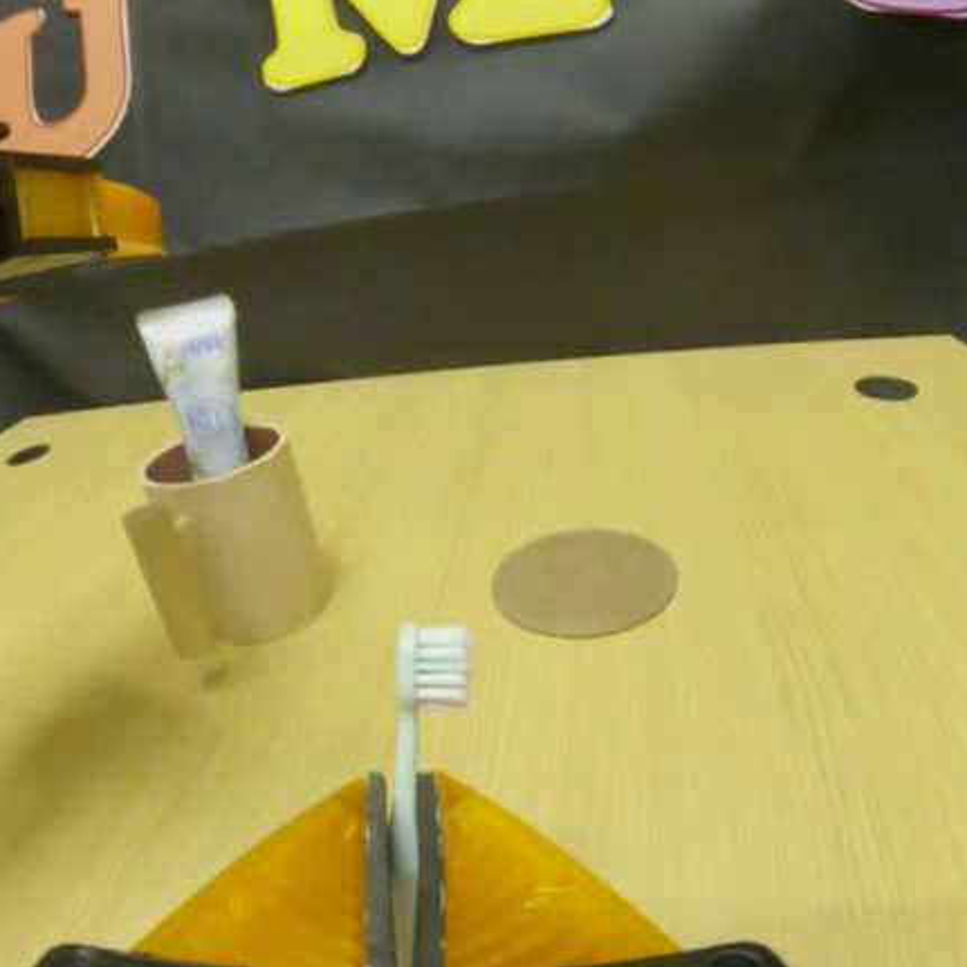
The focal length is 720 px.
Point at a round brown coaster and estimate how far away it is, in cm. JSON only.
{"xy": [584, 584], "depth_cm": 34.4}
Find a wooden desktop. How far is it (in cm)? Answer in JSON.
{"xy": [885, 719], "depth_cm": 21.5}
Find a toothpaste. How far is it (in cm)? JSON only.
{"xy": [200, 387], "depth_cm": 31.0}
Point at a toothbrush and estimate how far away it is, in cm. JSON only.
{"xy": [413, 669], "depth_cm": 15.6}
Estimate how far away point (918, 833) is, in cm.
16.3
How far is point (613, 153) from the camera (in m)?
0.580
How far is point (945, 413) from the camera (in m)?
0.432
